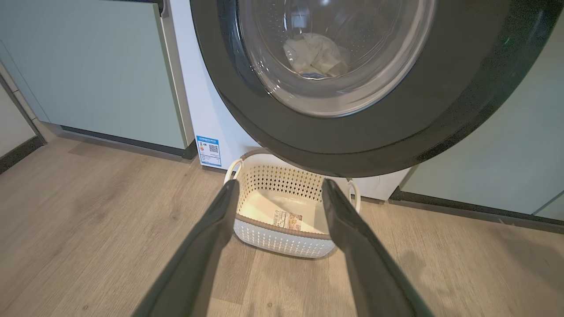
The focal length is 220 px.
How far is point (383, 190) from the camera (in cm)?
61.1
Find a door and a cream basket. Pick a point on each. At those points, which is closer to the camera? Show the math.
Door: pixel (419, 132), depth ≈ 26.1 cm
Cream basket: pixel (282, 240), depth ≈ 43.7 cm
Comparison: 26.1 < 43.7
Closer: door
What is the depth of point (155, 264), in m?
0.484
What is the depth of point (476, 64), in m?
0.201
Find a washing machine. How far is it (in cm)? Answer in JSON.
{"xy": [211, 109], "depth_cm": 53.3}
